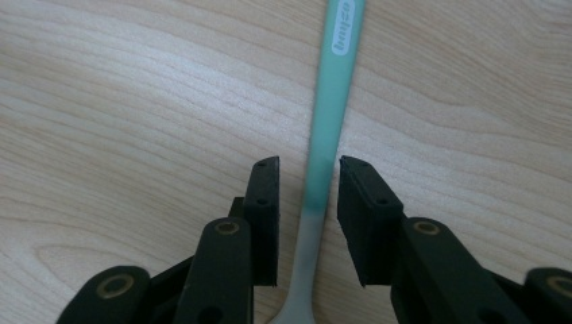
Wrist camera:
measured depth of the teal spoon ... 4.7 in
